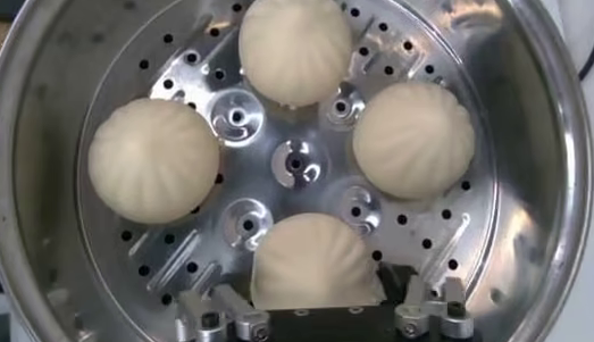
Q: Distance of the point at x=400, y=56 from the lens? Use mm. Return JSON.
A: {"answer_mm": 271}
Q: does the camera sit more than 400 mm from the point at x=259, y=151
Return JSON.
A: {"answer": false}
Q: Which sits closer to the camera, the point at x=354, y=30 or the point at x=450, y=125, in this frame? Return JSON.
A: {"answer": "point at x=450, y=125"}
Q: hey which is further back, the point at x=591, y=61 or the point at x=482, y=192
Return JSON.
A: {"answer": "point at x=591, y=61"}
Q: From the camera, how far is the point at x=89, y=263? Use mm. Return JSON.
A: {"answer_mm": 221}
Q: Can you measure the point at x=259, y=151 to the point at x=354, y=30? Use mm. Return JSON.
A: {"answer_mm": 113}
